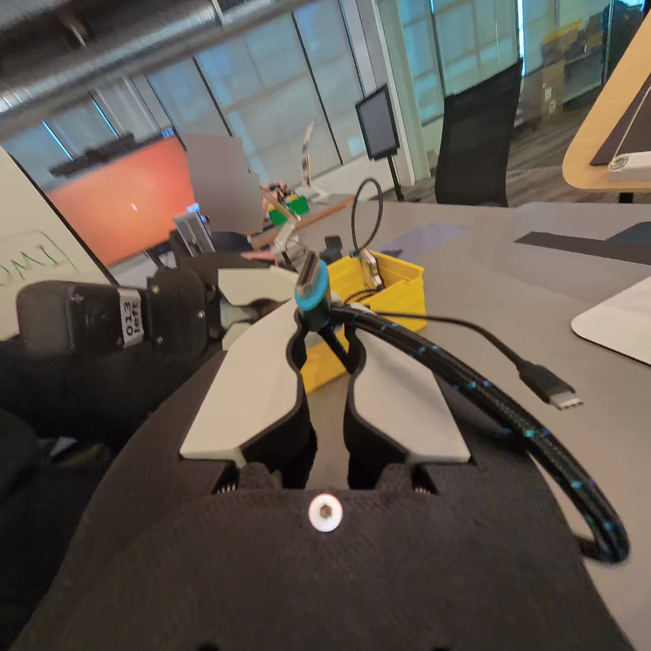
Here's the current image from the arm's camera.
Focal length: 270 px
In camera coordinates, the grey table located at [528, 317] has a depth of 38 cm.
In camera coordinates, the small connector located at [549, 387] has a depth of 8 cm.
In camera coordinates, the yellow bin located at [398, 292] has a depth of 39 cm.
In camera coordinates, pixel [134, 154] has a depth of 305 cm.
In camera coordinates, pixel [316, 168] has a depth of 474 cm.
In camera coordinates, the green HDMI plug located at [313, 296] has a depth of 10 cm.
